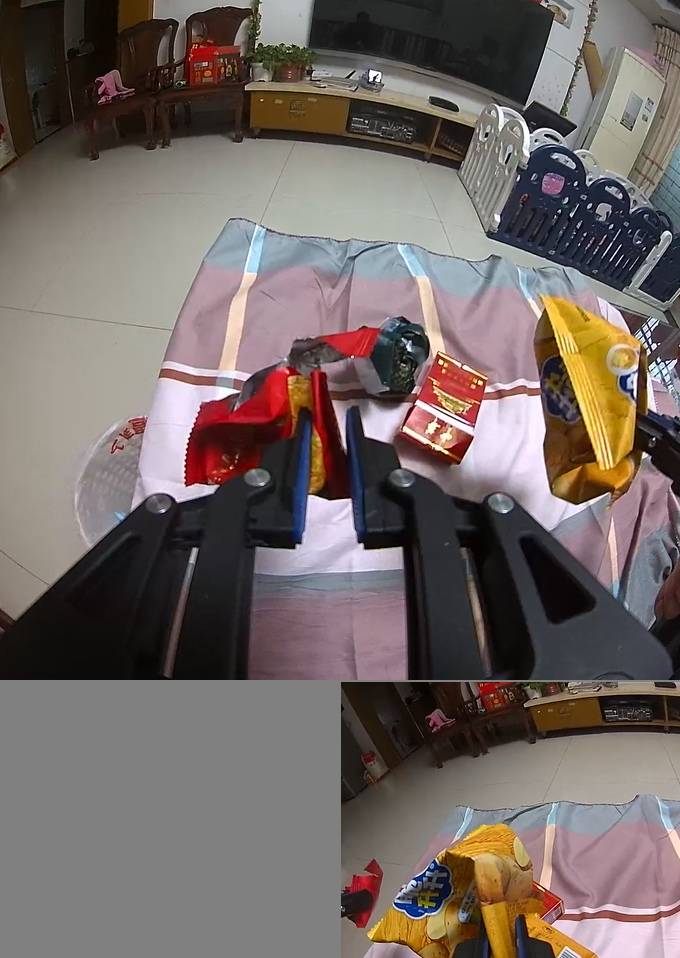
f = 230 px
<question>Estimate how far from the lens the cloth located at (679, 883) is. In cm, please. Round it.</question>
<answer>The camera is 22 centimetres from the cloth located at (679, 883).</answer>
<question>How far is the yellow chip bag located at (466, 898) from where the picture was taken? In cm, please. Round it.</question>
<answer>Its depth is about 12 centimetres.</answer>
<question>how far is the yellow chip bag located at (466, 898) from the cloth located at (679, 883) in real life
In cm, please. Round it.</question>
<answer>~25 centimetres</answer>
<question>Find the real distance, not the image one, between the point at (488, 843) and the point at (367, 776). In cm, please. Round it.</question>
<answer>About 462 centimetres, straight-line.</answer>
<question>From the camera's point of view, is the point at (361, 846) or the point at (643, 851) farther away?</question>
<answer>The point at (361, 846) is further.</answer>
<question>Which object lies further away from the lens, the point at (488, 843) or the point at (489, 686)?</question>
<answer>It's the point at (489, 686).</answer>
